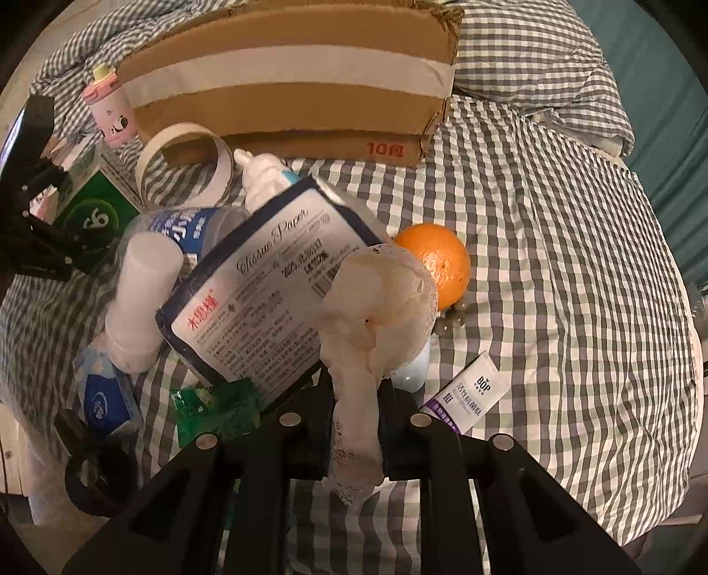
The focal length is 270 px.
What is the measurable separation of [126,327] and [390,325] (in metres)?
0.138

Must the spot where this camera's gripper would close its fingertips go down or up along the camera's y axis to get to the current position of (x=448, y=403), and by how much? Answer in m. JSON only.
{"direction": "down", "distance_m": 0.026}

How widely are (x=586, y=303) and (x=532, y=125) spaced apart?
25.1cm

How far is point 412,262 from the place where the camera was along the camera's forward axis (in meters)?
0.101

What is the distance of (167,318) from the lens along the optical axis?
10.5 centimetres

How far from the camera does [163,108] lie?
0.142 meters

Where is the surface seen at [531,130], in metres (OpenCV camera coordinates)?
(0.228, -0.210, 0.245)

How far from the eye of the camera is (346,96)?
6.08 inches

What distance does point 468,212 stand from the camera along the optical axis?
0.191m

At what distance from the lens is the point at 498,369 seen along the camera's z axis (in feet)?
0.487

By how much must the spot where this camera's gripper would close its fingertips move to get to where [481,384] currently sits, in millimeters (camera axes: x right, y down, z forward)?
(76, 18, 16)

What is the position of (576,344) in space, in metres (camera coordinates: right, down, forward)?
(0.171, 0.039, 0.153)

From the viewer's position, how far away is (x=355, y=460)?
7.1 cm

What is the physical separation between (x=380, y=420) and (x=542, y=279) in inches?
6.87

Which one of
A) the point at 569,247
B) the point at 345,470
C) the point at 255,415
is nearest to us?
the point at 345,470

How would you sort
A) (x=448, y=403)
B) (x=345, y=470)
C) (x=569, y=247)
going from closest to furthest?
(x=345, y=470)
(x=448, y=403)
(x=569, y=247)

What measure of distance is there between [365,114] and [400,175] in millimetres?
59

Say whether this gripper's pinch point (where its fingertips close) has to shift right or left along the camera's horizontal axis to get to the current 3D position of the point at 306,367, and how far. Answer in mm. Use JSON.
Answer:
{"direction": "left", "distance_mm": 24}

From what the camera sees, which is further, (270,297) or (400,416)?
(270,297)

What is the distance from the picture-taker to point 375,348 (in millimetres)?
95

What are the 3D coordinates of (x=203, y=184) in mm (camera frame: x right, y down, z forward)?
(-136, -99, 204)

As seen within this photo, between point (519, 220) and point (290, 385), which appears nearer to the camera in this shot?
point (290, 385)

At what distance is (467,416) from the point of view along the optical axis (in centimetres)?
13.7

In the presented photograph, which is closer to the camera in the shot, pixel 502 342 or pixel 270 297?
pixel 270 297

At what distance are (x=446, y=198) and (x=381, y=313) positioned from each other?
0.467 ft

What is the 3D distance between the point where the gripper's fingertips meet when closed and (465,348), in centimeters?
7.1

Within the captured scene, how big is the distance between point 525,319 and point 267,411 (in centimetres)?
17.3
